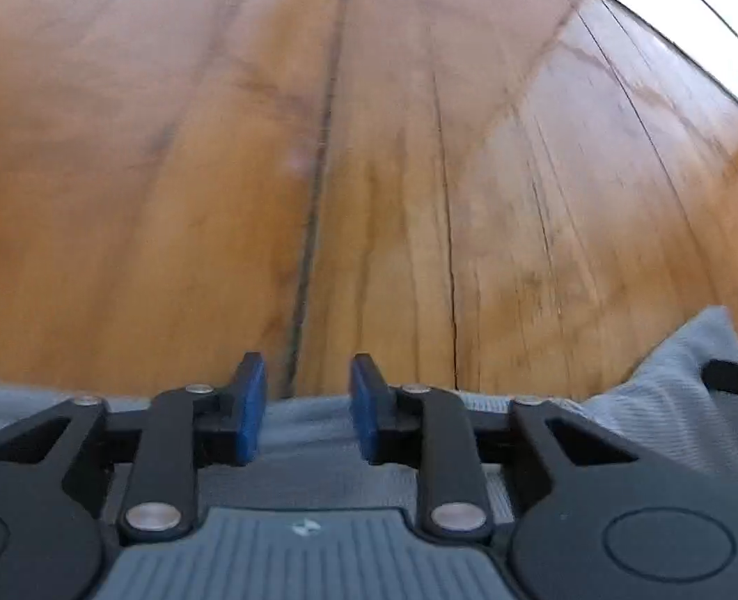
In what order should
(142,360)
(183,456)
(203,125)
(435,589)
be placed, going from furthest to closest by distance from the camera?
1. (203,125)
2. (142,360)
3. (183,456)
4. (435,589)

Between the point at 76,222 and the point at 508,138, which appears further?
the point at 508,138

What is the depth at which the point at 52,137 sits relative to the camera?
0.163 metres

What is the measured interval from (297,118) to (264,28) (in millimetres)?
74

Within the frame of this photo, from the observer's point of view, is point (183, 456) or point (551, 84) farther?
point (551, 84)

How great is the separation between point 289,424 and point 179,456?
0.076 m

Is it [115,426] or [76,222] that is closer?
[115,426]

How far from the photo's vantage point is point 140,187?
0.172 meters

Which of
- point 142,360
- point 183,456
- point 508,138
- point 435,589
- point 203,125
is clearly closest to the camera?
point 435,589

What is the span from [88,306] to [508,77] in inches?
13.12

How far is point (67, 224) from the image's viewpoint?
0.152 m

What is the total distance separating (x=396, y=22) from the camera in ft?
1.066

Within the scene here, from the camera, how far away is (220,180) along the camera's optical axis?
190mm

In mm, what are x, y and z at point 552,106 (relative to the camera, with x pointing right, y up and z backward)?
(147, 146, -368)

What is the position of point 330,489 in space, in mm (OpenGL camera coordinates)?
(-10, -57, -150)

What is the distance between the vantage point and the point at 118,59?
19.7 centimetres

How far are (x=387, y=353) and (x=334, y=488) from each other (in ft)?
0.179

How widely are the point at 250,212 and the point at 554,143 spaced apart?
0.239 metres

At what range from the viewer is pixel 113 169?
0.558 ft

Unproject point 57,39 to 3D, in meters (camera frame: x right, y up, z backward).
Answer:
(-0.142, 0.120, -0.186)

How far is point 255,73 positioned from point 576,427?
0.706ft

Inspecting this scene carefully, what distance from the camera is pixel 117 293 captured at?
0.492 feet

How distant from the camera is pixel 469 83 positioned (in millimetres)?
321
